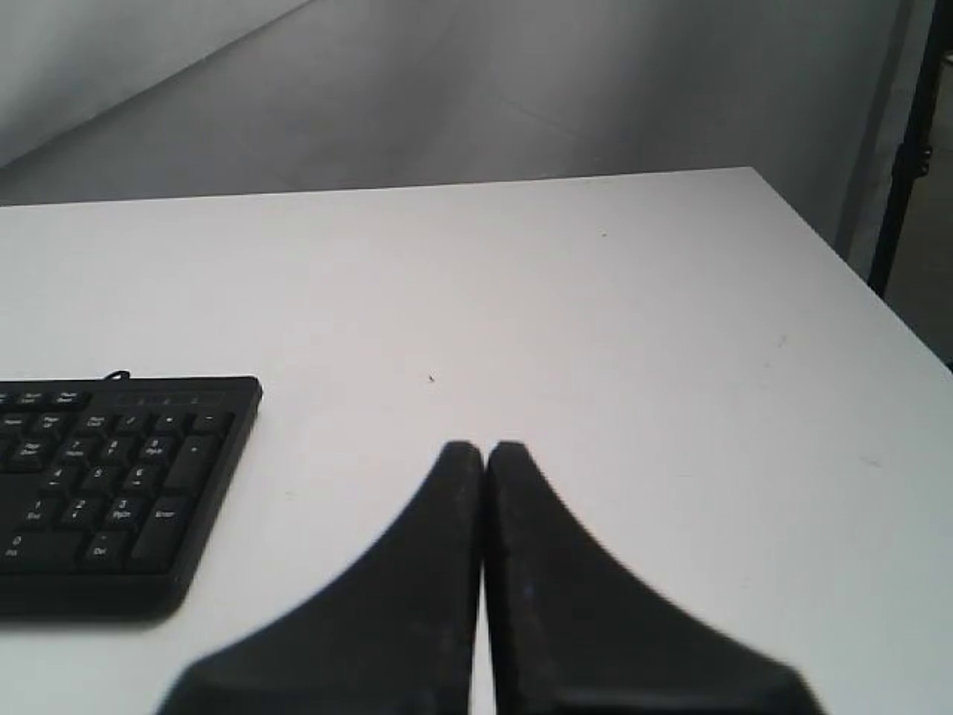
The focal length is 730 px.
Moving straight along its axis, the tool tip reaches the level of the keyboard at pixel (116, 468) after 196 millimetres.
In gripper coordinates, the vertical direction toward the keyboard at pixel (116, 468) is down.
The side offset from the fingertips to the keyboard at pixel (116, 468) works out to 163 millimetres left.
